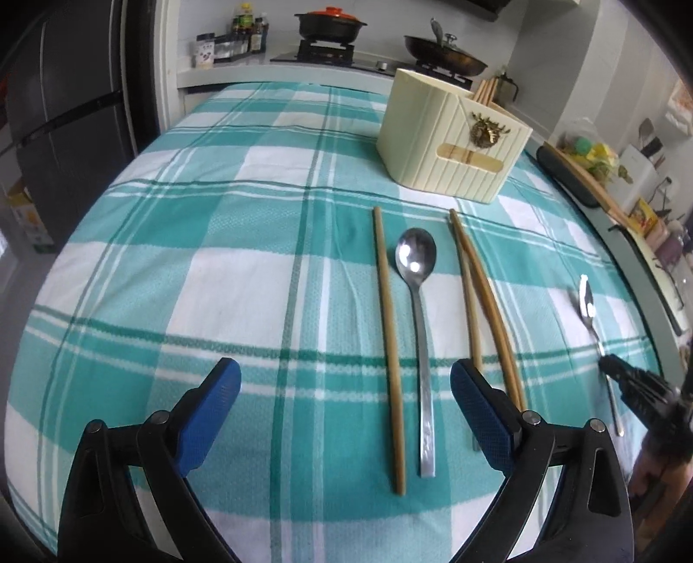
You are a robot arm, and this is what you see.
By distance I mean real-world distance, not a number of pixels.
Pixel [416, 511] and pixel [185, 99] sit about 0.911 meters from each other.
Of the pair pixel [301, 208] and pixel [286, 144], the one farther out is pixel [286, 144].
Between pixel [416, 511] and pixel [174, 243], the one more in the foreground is pixel [416, 511].
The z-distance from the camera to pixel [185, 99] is 0.516 meters.
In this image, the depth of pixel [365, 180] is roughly 0.277 meters.
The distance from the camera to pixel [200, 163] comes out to 0.254 meters.
